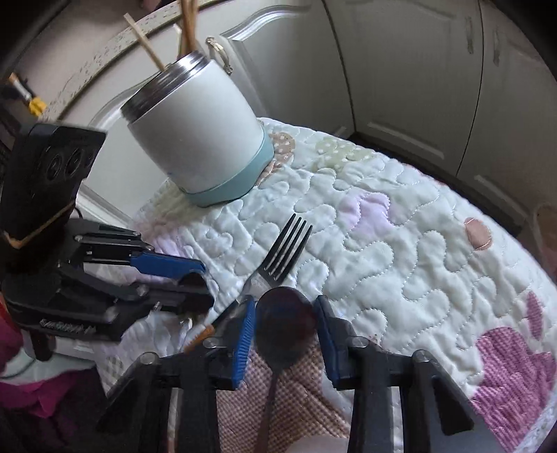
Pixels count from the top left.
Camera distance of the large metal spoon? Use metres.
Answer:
0.118 metres
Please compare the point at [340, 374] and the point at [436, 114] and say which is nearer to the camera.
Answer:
the point at [340, 374]
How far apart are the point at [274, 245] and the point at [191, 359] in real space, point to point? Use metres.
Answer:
0.100 metres
